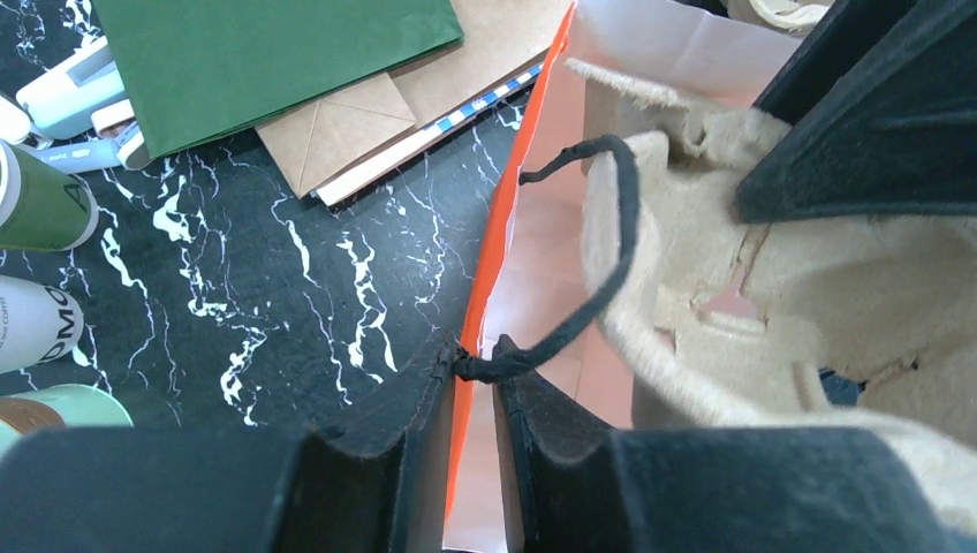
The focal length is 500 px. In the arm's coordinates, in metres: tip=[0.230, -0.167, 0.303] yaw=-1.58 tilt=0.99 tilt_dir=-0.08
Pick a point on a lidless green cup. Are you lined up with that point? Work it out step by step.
Lidless green cup: at (48, 207)
Going straight down, the gripper lands at: (441, 336)
Offset right in the image ≈ -0.286 m
Offset up in the image ≈ 0.090 m
Image right, in the arm's axes = (cos(yaw), sin(yaw)) = (cos(-1.58), sin(-1.58)) = (-0.009, -1.000)
Image up, in the arm's axes = (-sin(yaw), cos(yaw)) = (1.000, -0.009)
Move = offset right × image right + offset up × image up = -0.286 × (-0.009, -1.000) + 0.090 × (1.000, -0.009) = (0.093, 0.285) m
Target = tip + move = (0.230, -0.167) + (0.093, 0.285) = (0.323, 0.118) m
Distance to move = √(0.093² + 0.285²) = 0.300 m
Lined up (within 0.02 m)? 0.300 ≥ 0.02, so no
